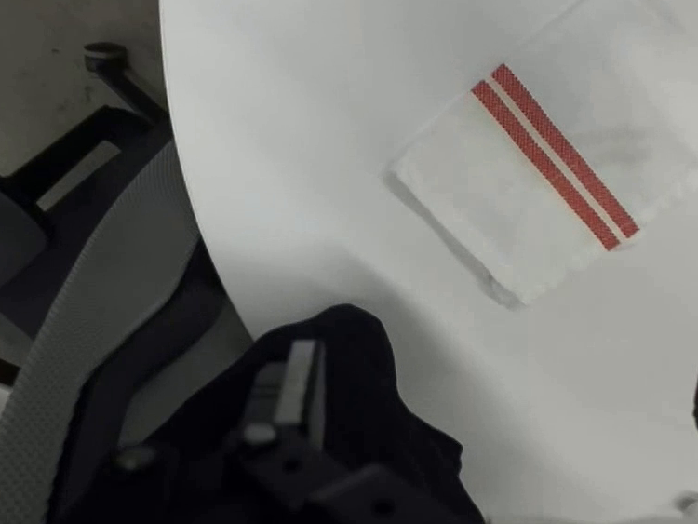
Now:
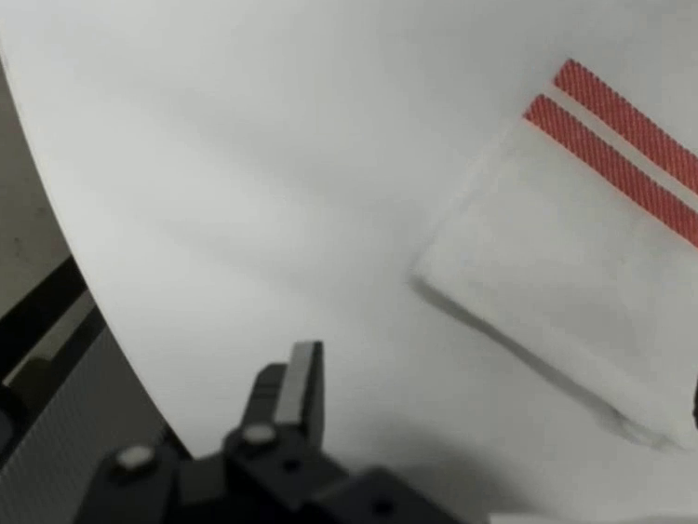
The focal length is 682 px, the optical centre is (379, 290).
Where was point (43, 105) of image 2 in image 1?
[181, 20]
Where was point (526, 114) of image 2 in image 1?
[472, 90]
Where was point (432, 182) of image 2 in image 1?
[409, 118]
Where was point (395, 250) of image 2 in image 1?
[379, 155]
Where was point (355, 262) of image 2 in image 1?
[353, 157]
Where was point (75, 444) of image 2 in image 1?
[128, 251]
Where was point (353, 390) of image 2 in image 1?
[333, 240]
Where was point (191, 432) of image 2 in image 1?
[223, 251]
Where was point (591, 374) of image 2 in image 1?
[480, 254]
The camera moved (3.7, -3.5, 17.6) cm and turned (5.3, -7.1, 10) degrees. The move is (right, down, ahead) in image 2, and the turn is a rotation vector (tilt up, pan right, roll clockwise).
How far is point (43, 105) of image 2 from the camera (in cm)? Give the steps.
Match in image 1: (181, 20)
Lens distortion: small
With the camera's turn undone = (181, 20) rotated by (-5.3, 7.1, -10) degrees = (238, 126)
Parallax in x = 238 - 43 = 195 px
Pixels from centre = 238 - 379 = -141 px
Depth = (focal length * move right - pixels from centre * move ahead) / parallax = (682 * 3.7 - (-141) * 17.6) / 195 = (2523.4 - (-2481.6)) / 195 = 5005 / 195 = 25.7 cm
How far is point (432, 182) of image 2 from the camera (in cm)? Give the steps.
Match in image 1: (409, 118)
Lens distortion: small
With the camera's turn undone = (409, 118) rotated by (-5.3, 7.1, -10) degrees = (468, 172)
Parallax in x = 468 - 432 = 36 px
Pixels from centre = 468 - 379 = 89 px
Depth = (focal length * move right - pixels from centre * move ahead) / parallax = (682 * 3.7 - 89 * 17.6) / 36 = (2523.4 - 1566.4) / 36 = 957 / 36 = 26.6 cm
